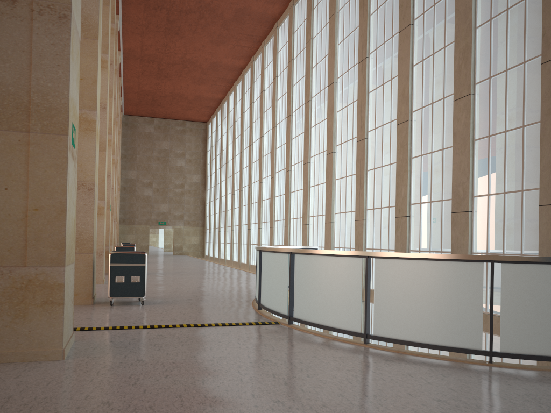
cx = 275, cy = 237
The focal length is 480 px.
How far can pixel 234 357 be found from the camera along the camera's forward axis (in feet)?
25.6

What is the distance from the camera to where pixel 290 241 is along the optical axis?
29843 millimetres

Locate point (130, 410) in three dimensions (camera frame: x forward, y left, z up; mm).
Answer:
(5318, 1620, -1926)

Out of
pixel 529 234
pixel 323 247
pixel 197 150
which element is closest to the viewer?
pixel 529 234

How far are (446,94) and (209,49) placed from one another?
27369 millimetres

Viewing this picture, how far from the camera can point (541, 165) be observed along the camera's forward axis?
38.4ft

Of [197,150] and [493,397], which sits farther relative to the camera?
[197,150]

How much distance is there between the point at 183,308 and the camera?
13.3 metres

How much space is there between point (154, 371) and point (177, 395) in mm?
1189

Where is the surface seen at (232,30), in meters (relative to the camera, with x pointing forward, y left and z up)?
(34.80, 3.17, 15.16)

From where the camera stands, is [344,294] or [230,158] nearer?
[344,294]

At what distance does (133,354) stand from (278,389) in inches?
117

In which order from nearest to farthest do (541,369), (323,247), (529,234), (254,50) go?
(541,369), (529,234), (323,247), (254,50)

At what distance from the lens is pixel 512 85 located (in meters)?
12.8

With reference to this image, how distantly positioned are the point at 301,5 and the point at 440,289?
25.6 meters

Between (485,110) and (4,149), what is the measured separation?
12.3 m

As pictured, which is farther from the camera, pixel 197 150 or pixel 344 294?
pixel 197 150

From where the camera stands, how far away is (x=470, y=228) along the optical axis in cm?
1413

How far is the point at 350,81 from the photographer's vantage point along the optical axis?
22.3 meters

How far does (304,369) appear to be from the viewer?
23.6 ft

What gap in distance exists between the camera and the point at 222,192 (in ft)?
170

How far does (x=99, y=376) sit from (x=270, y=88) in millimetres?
31220

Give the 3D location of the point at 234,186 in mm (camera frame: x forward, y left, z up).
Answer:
(45696, 3950, 4881)
